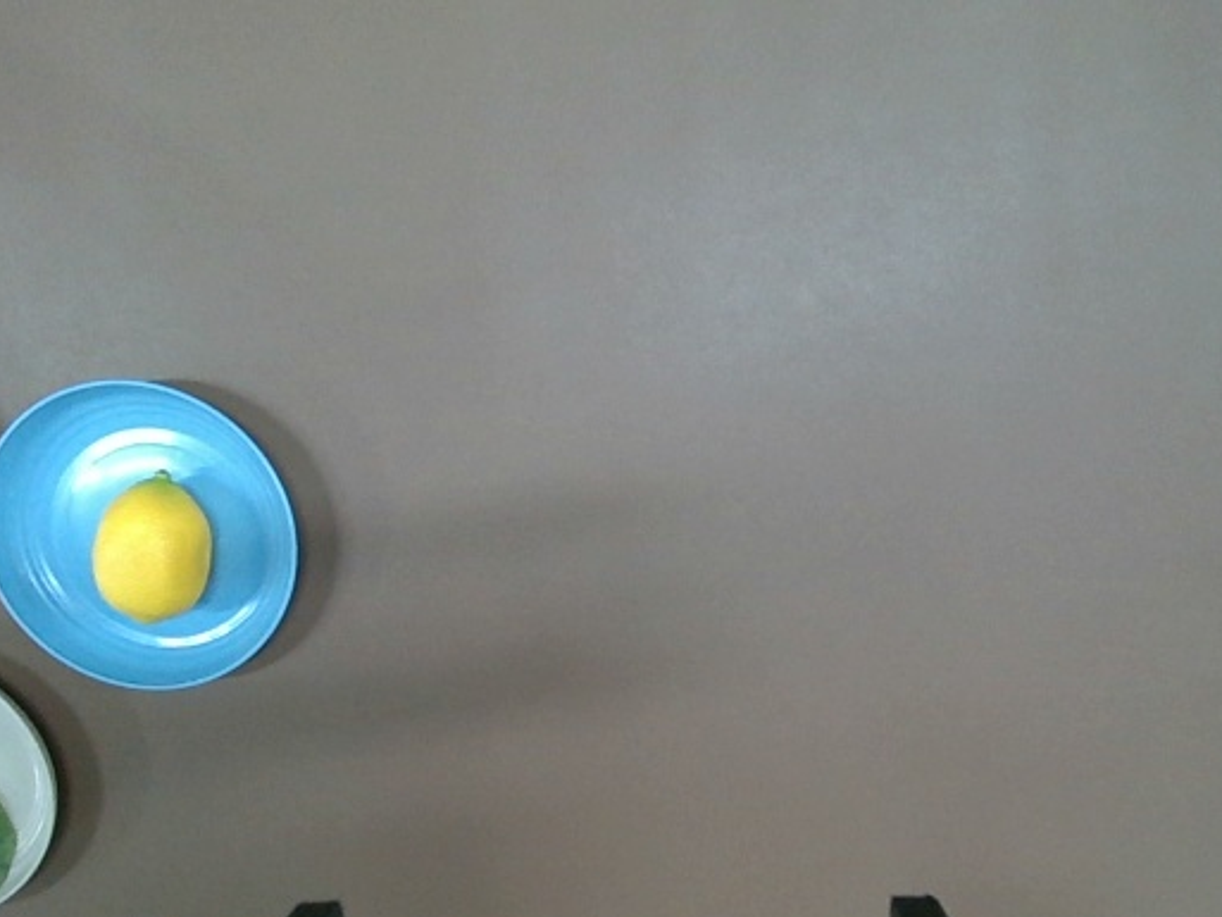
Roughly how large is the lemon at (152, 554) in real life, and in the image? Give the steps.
True span ≈ 7.8 cm
Edges: (123, 494), (182, 613)
Span in the image = √((182 - 123)² + (613 - 494)²) = 133 px
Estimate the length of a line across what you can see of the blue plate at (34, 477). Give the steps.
True span ≈ 20.0 cm
Edges: (138, 382), (138, 689)
Span in the image = 689 - 382 = 307 px
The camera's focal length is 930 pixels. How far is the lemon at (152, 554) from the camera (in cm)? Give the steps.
Distance = focal length × true span / span in the image = 930 × 7.8 / 133 = 54.5 cm
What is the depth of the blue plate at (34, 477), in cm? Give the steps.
Distance = focal length × true span / span in the image = 930 × 20.0 / 307 = 60.6 cm
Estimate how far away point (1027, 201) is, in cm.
55.7
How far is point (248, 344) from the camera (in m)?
0.573
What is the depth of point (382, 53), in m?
0.537
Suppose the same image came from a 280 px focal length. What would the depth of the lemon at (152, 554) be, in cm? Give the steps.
Distance = focal length × true span / span in the image = 280 × 7.8 / 133 = 16.4 cm
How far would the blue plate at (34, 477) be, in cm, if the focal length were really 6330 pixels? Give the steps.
Distance = focal length × true span / span in the image = 6330 × 20.0 / 307 = 412.4 cm
